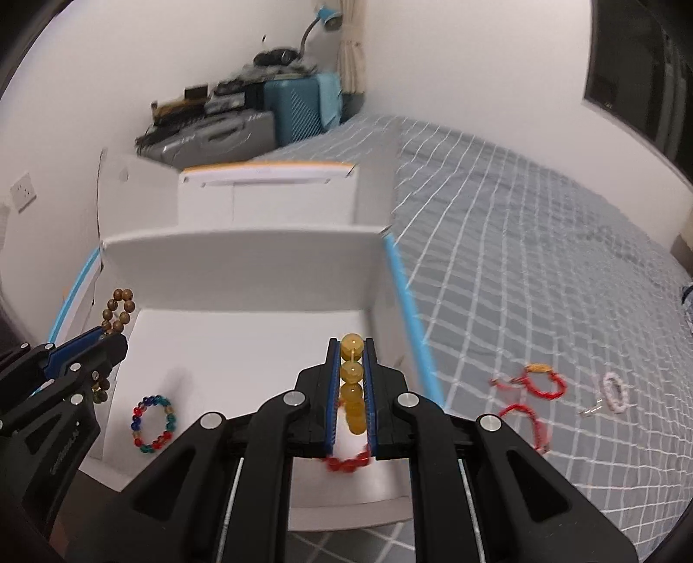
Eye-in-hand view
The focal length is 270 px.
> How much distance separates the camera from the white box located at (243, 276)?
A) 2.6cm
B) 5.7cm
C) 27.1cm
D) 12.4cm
C
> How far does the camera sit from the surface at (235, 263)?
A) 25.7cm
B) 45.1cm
A
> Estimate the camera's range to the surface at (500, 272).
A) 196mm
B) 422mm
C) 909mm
B
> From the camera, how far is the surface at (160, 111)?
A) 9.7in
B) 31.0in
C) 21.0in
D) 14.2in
C
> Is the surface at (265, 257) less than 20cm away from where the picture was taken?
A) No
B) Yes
A
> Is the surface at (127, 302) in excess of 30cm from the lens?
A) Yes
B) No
B
